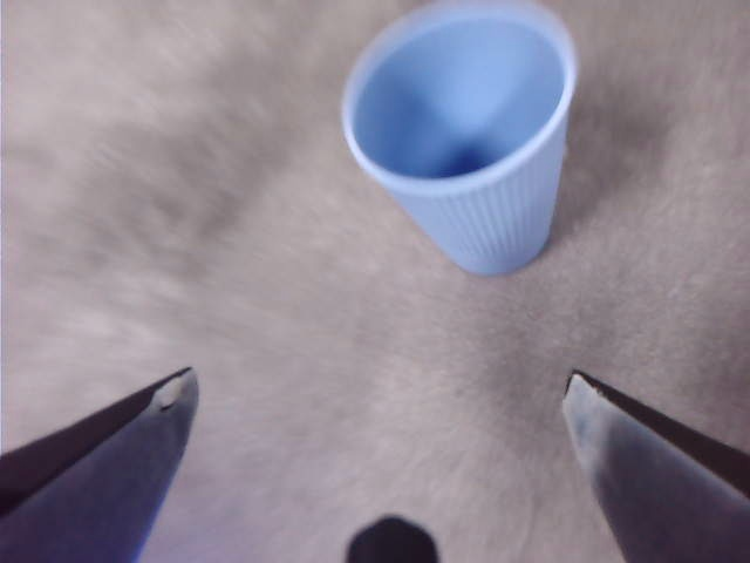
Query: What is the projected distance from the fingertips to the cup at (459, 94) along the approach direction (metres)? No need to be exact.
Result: 0.13
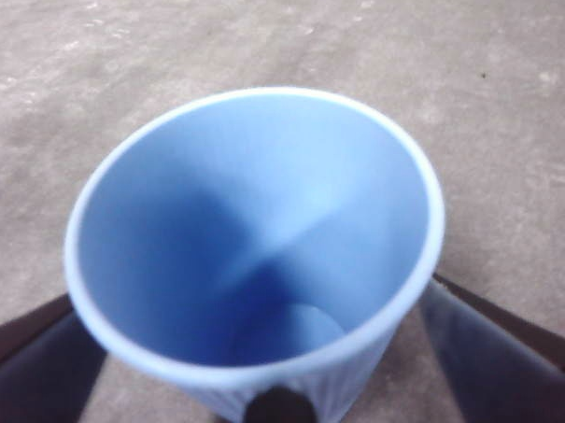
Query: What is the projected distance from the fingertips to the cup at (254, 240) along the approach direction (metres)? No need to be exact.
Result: 0.02
